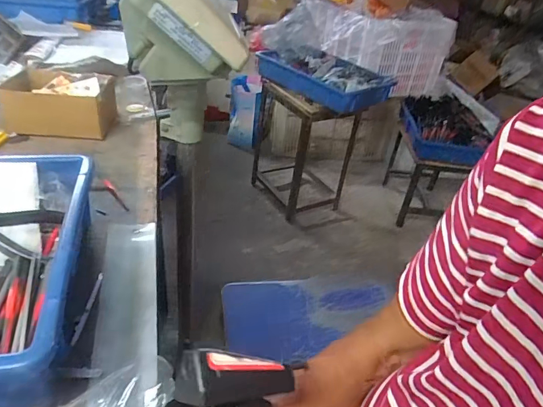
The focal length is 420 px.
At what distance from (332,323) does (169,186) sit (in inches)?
33.03

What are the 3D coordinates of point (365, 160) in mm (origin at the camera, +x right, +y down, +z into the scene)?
(454, -209, 2043)

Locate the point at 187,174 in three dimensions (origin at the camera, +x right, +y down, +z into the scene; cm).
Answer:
(-32.6, -11.4, 164.7)

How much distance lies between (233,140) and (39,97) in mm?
1425

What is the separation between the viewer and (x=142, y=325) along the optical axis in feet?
1.265

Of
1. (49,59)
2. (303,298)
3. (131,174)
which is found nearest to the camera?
(131,174)

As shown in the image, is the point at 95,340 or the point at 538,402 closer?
the point at 538,402

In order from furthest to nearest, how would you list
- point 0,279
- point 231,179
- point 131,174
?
point 231,179 > point 131,174 > point 0,279

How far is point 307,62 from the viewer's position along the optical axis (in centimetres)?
150.4

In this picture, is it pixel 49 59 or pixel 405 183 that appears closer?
pixel 49 59

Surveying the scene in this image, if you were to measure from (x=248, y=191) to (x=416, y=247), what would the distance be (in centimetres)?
67.6

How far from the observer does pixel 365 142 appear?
1.938m

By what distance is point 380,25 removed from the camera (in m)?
1.594

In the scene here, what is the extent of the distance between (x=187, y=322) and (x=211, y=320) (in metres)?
0.065

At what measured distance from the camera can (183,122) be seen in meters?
0.633

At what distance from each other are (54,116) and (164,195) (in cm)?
95.1

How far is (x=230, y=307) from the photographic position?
42.89 inches

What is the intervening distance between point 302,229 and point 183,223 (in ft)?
1.417

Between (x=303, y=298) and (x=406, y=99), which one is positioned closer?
(x=303, y=298)

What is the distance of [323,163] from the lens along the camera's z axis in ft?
6.346

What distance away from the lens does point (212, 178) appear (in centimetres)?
167.6

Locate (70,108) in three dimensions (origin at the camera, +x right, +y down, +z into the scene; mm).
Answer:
(-295, -140, 619)

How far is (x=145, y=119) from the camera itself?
740 mm
